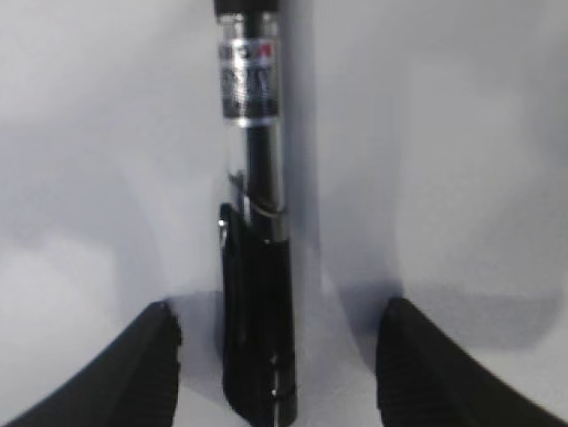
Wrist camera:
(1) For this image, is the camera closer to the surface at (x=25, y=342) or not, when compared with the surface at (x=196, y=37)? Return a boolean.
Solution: False
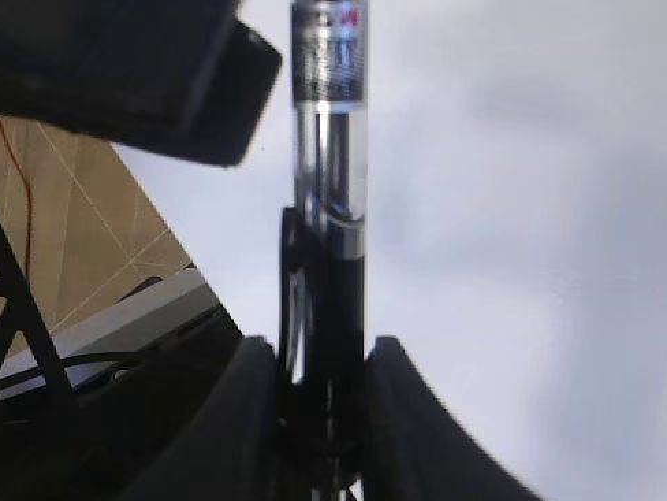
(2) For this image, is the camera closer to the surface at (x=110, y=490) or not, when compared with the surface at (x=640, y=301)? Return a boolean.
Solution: False
